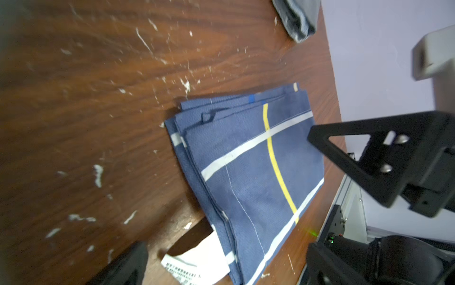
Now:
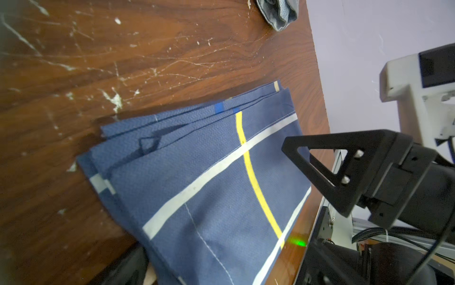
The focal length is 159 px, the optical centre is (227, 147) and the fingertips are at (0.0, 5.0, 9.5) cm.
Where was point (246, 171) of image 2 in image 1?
[268, 153]
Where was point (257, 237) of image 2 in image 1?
[276, 208]
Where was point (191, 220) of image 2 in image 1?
[228, 179]
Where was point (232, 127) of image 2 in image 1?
[260, 115]
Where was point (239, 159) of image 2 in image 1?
[264, 142]
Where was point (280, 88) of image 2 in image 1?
[298, 89]
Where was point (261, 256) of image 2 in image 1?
[279, 224]
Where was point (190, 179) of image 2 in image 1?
[230, 148]
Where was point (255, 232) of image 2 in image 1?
[274, 203]
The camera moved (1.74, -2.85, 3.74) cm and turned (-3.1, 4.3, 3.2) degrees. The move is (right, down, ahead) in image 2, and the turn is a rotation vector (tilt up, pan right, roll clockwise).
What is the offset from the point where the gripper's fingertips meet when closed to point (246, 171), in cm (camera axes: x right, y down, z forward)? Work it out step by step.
Same point in image 1: (268, 153)
Lens distortion: small
Without the rotation = (268, 153) rotated by (3.1, -4.3, -3.2) degrees = (256, 142)
Disparity in y = 142 - 171 = -29 px
Pixels from centre = 142 - 147 = -5 px
Depth = (focal length × move down - pixels from centre × move ahead) / disparity = (159 × (-2.85) - (-5) × 3.74) / (-29) = (-453.15 - (-18.7)) / (-29) = -434.45 / (-29) = 15.0 cm
Right of the camera ≈ 1.8 cm
Down from the camera ≈ 2.1 cm
From the fingertips = (right, down, depth) - fingertips = (1.8, 2.1, 15.0) - (0.0, 5.0, 9.5) = (1.8, -2.9, 5.5) cm
Between the fingers? no
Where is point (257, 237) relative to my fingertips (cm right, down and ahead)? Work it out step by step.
Same point in image 1: (276, 208)
Lens distortion: small
Without the rotation = (276, 208) rotated by (3.1, -4.3, -3.2) degrees = (265, 195)
Disparity in y = 195 - 237 = -42 px
Pixels from centre = 195 - 147 = 48 px
Depth = (focal length × move down - pixels from centre × move ahead) / disparity = (159 × (-2.85) - 48 × 3.74) / (-42) = (-453.15 - 179.52) / (-42) = -632.67 / (-42) = 15.1 cm
Right of the camera ≈ 2.9 cm
Down from the camera ≈ 8.0 cm
From the fingertips = (right, down, depth) - fingertips = (2.9, 8.0, 15.1) - (0.0, 5.0, 9.5) = (2.9, 3.0, 5.6) cm
Between the fingers? no
